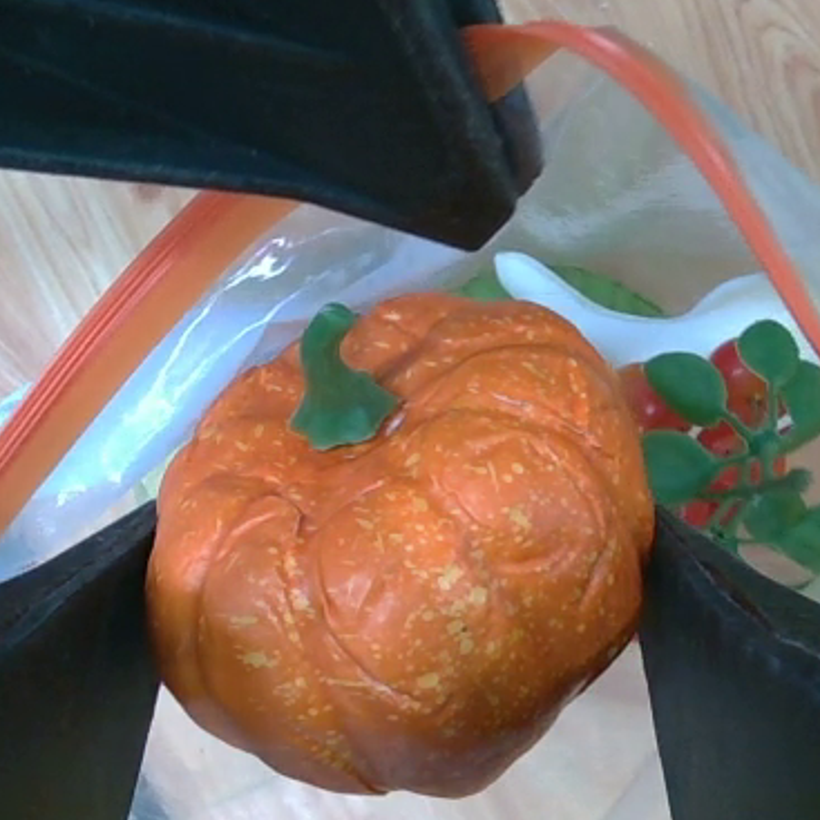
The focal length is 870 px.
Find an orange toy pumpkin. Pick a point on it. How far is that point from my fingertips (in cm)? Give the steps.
Where the fingertips would meet: pixel (407, 526), depth ≈ 14.9 cm
Orange toy pumpkin: pixel (410, 555), depth ≈ 10.2 cm
Forward = object depth - fingertip depth = 10.2 - 14.9 = -4.7 cm
Right of the fingertips ≈ 0.2 cm
Down from the fingertips ≈ -0.3 cm
Total distance = sqrt(forward^2 + right^2 + down^2) = sqrt((-4.7)^2 + 0.2^2 + (-0.3)^2) = 4.7 cm
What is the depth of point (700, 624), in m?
0.109
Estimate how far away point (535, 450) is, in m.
0.109
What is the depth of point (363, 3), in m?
0.089
